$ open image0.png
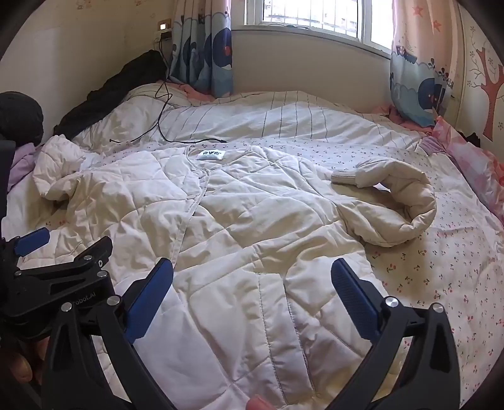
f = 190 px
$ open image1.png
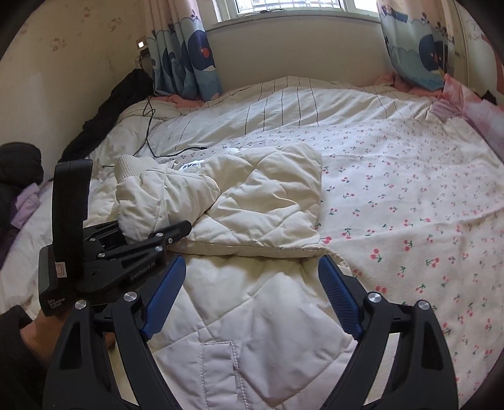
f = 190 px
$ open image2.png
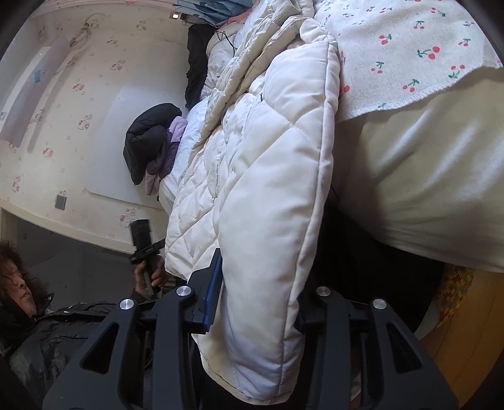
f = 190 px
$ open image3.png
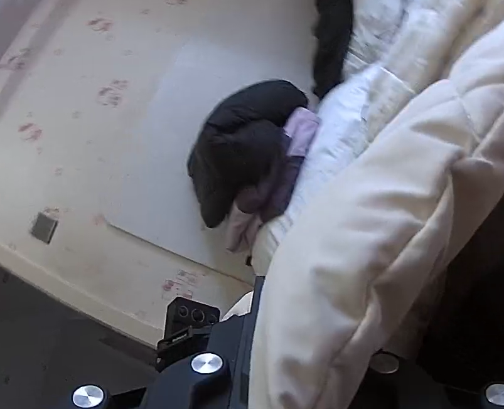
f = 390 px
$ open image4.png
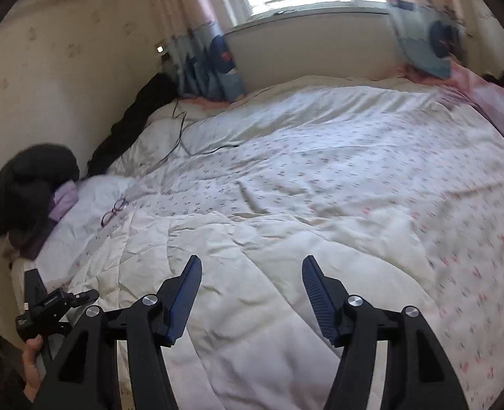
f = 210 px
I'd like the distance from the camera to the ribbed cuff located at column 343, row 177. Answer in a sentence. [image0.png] The ribbed cuff located at column 343, row 177 has a depth from the camera of 31.6 cm.
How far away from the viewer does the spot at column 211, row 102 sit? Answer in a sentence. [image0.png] The depth of the spot at column 211, row 102 is 79.7 cm.
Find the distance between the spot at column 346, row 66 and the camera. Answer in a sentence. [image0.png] The estimated depth of the spot at column 346, row 66 from the camera is 74.8 cm.
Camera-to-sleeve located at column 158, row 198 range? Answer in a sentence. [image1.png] The sleeve located at column 158, row 198 lies at roughly 19.8 cm from the camera.
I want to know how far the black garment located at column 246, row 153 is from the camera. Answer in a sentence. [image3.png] The camera sees the black garment located at column 246, row 153 at a depth of 88.6 cm.
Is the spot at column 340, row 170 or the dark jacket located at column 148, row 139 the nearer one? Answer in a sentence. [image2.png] The spot at column 340, row 170 and the dark jacket located at column 148, row 139 differ in depth, and the closer of them is the spot at column 340, row 170.
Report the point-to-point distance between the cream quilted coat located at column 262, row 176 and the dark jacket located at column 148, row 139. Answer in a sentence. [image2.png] The estimated distance from the dark jacket located at column 148, row 139 to the cream quilted coat located at column 262, row 176 is 81.1 cm.
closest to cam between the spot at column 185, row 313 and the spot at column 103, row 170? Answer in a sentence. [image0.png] The spot at column 185, row 313 and the spot at column 103, row 170 differ in depth, and the closer of them is the spot at column 185, row 313.
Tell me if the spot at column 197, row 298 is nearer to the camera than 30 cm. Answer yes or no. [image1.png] yes
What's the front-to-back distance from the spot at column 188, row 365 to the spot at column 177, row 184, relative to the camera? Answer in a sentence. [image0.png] From the camera, the spot at column 177, row 184 is more distant than the spot at column 188, row 365 by 23.3 cm.
